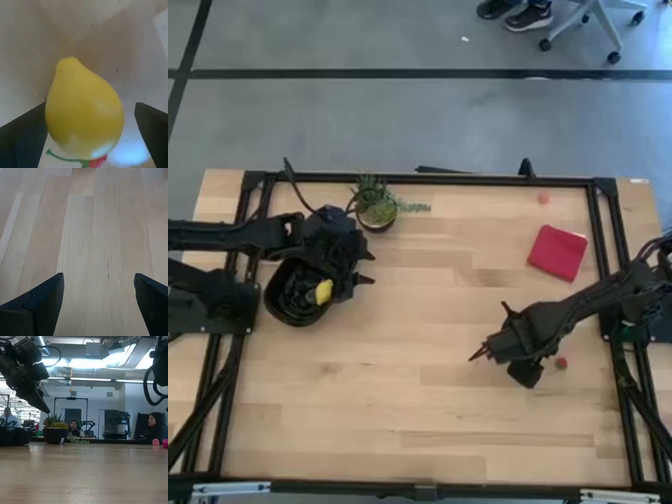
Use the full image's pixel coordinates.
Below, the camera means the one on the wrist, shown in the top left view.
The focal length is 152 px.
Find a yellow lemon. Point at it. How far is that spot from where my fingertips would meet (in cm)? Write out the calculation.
Where the fingertips would meet: at (96, 109), depth ≈ 10.9 cm
Yellow lemon: at (82, 112), depth ≈ 7.3 cm
Forward = object depth − fingertip depth = 7.3 − 10.9 = -3.6 cm
Right of the fingertips ≈ -1.0 cm
Down from the fingertips ≈ -0.5 cm
Straight-line distance = √(forward² + right² + down²) = √((-3.6)² + (-1.0)² + (-0.5)²) = 3.8 cm
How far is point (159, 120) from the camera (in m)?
0.077
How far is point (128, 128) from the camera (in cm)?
12.4
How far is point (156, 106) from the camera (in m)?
0.114
